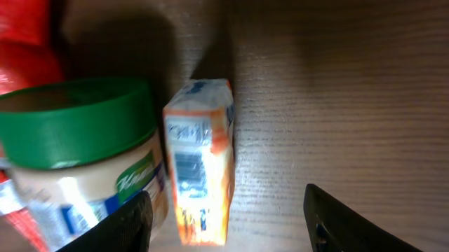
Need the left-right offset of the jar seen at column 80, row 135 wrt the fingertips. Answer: The side-to-side move that centers the gripper on the jar seen at column 80, row 135 is 5.5 centimetres to the left.
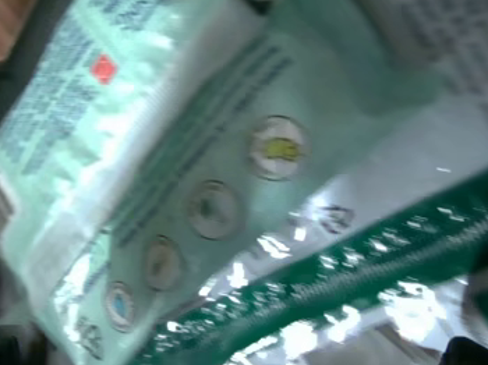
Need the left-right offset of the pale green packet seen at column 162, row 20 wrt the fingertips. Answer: The side-to-side move that centers the gripper on the pale green packet seen at column 162, row 20 is 1.3 centimetres to the left.
